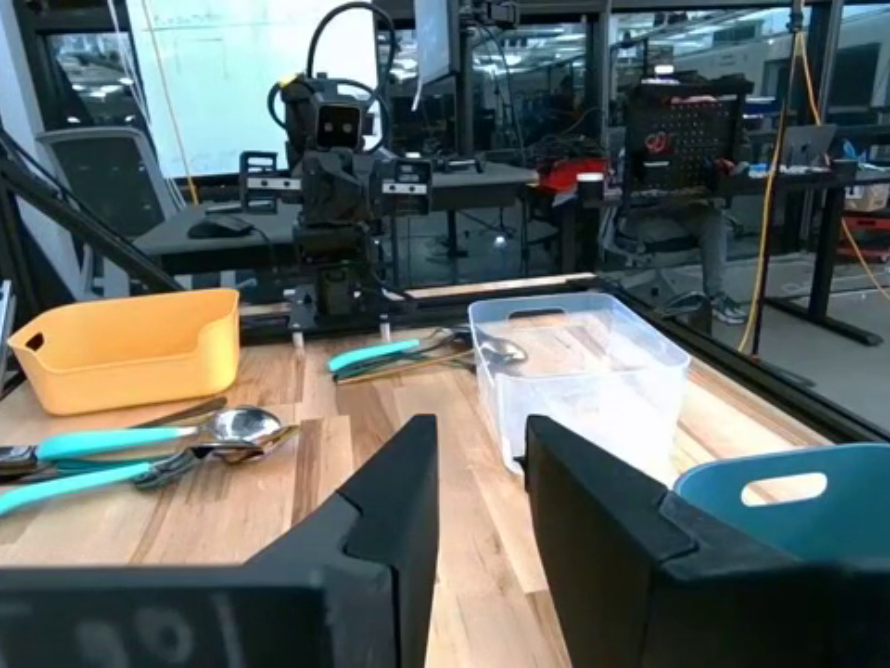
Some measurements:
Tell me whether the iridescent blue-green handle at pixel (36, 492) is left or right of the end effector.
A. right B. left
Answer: B
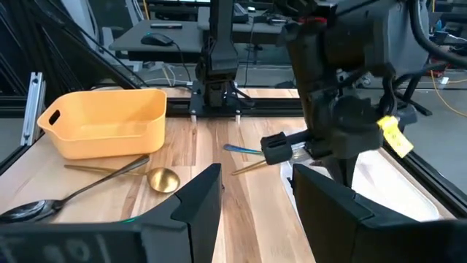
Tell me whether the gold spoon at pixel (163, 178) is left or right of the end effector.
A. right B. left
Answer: B
